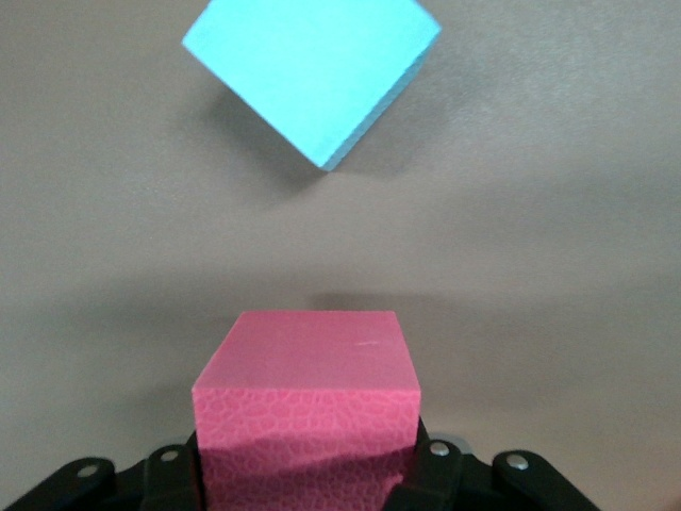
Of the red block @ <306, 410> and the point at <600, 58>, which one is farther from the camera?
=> the point at <600, 58>
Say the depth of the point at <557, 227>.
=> approx. 196 mm
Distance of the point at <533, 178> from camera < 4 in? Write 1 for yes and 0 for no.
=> 0
